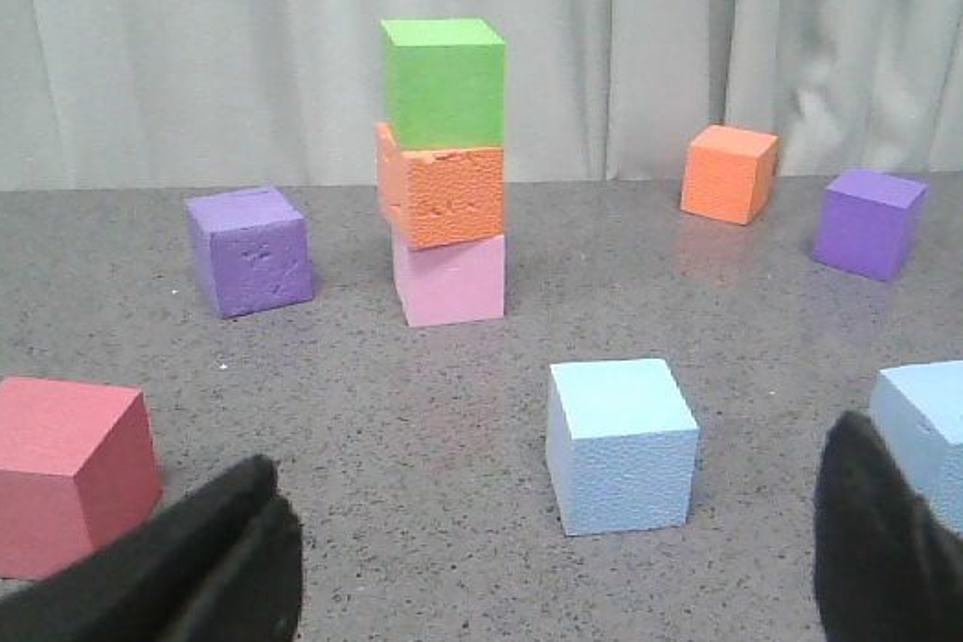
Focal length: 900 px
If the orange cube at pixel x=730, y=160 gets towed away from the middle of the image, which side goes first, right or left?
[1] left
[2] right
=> 2
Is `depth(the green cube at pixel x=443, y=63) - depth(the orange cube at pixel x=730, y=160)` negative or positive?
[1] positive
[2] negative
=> 2
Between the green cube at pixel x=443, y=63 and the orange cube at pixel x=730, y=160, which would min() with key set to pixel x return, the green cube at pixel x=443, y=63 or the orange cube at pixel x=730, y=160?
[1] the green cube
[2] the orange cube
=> 1
